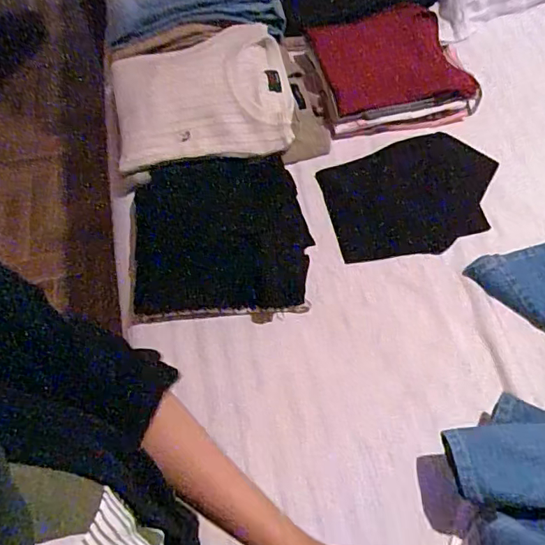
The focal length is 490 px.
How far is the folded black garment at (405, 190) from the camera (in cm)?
75.2
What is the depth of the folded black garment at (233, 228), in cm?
71.7
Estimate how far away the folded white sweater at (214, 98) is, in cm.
79.7
